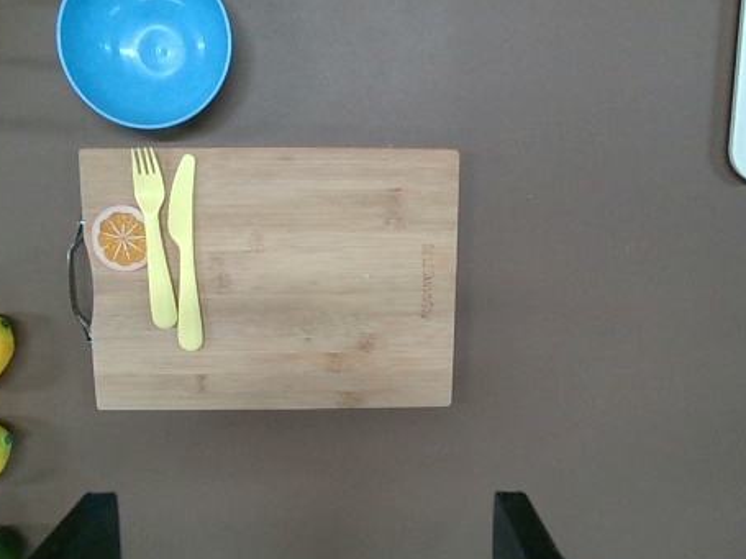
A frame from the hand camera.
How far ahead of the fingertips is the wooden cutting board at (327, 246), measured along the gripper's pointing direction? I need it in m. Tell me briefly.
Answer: 0.403 m more.
